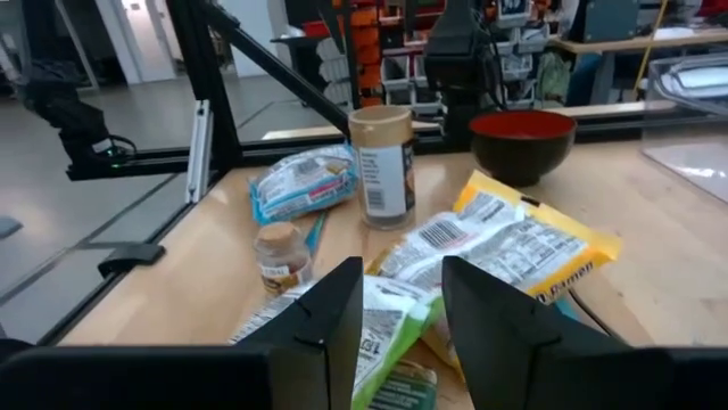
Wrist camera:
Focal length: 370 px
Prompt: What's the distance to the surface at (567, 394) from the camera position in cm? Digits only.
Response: 5.0

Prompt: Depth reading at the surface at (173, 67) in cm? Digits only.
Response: 490.4

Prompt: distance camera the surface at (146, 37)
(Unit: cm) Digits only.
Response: 473.8

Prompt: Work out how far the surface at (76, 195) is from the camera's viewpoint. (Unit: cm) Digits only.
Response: 283.0

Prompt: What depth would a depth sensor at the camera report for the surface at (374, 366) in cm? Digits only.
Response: 15.2

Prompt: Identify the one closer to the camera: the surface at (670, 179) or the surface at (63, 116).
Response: surface at (670, 179)

